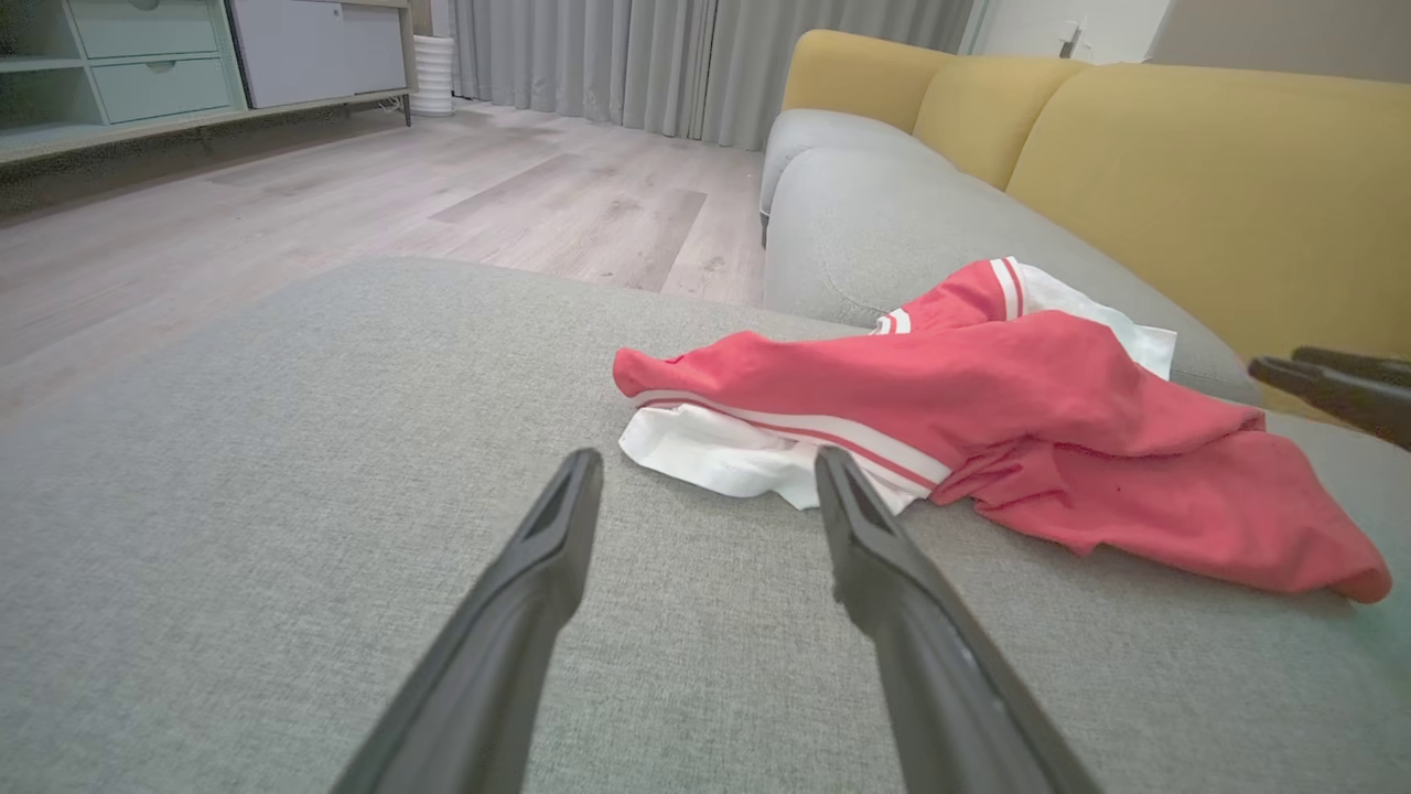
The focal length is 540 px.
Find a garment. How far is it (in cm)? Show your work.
Pixel: (992, 409)
Endpoints: (987, 516), (1056, 311)
Apparent size = √((1056 - 987)² + (516 - 311)²) = 216 px
True size ≈ 9.5 cm
Distance = focal length · true size / apparent size = 540 · 9.5 / 216 = 23.8 cm
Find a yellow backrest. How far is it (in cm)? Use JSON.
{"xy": [1213, 188], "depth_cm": 78.0}
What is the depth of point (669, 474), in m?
0.24
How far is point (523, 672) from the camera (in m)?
0.07
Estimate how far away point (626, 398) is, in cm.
28.4
